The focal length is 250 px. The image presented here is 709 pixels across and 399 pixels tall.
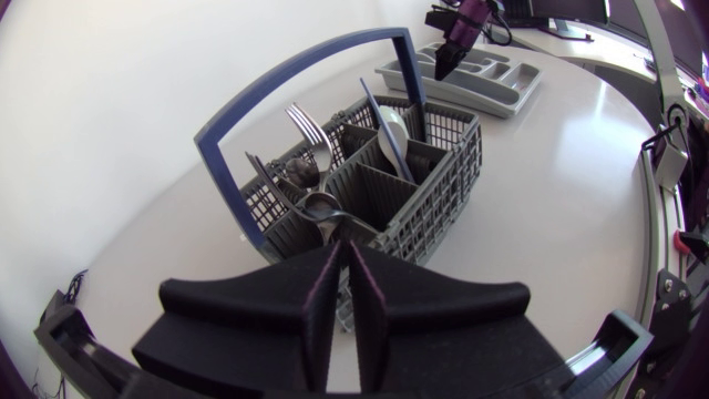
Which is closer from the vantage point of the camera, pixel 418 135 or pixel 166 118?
pixel 418 135

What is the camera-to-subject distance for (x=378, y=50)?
902mm

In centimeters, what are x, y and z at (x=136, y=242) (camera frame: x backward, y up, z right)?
(-43.1, -14.4, -49.0)

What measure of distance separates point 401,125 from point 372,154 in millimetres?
38

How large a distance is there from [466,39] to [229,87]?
1.925 ft

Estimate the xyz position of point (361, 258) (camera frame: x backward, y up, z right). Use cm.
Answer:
(-8.0, -2.6, 0.6)

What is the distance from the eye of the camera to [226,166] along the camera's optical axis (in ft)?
0.437

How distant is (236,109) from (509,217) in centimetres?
29.7

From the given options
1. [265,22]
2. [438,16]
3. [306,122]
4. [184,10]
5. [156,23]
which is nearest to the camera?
[306,122]

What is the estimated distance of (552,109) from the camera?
36.8 centimetres

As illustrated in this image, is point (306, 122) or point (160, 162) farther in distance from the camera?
point (160, 162)

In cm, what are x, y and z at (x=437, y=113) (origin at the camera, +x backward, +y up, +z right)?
(-25.1, 7.2, 10.0)

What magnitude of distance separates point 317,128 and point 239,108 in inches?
2.70

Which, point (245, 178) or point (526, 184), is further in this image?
point (245, 178)

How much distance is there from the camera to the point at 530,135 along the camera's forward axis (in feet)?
1.104

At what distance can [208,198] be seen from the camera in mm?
463

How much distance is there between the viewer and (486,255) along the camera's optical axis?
0.751 ft

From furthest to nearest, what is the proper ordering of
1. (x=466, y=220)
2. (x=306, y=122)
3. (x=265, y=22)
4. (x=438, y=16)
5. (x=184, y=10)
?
(x=265, y=22) → (x=184, y=10) → (x=438, y=16) → (x=466, y=220) → (x=306, y=122)

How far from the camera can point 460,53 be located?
1.237 ft

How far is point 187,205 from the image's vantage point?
1.545ft

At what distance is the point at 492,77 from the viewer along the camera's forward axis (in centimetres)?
48.8

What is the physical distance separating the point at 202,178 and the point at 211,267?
0.956 feet

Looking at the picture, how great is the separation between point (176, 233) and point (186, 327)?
485 mm
